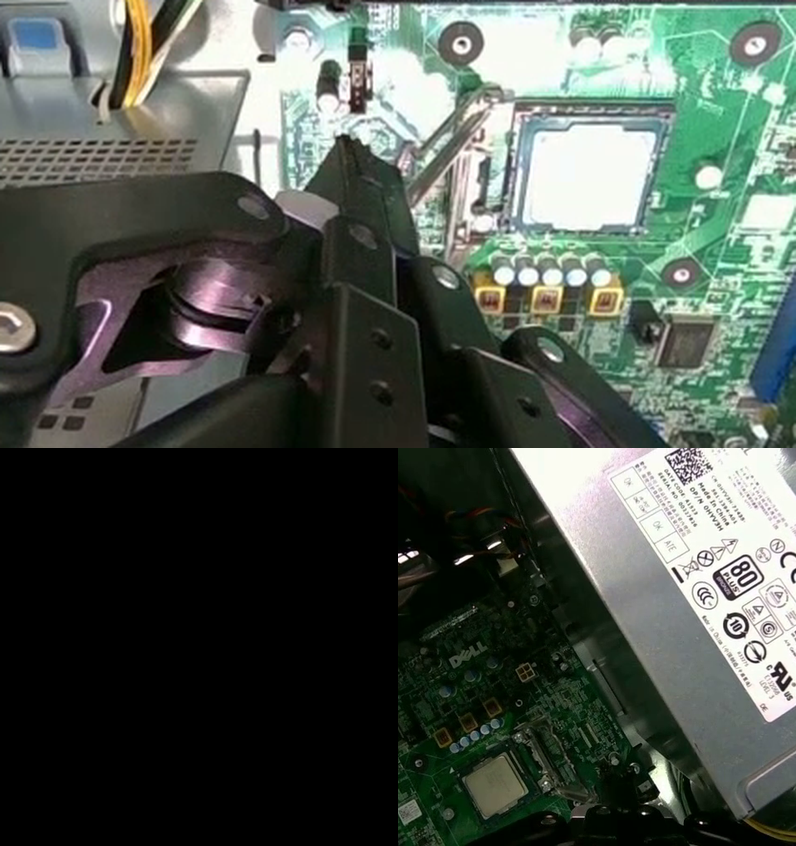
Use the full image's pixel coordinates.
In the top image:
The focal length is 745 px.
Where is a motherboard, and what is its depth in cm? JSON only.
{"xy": [755, 111], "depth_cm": 20.1}
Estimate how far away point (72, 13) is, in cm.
21.1
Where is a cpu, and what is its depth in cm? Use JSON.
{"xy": [591, 173], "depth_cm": 20.9}
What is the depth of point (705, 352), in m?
0.25
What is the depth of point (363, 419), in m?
0.08
